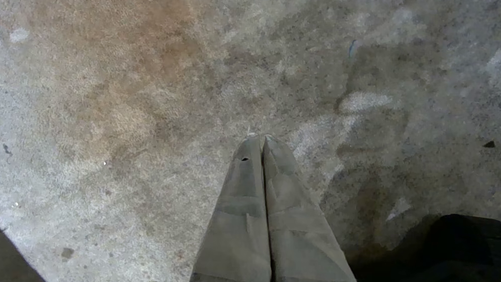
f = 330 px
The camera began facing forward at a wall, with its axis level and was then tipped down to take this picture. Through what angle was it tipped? 78°
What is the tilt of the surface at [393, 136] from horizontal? 0°
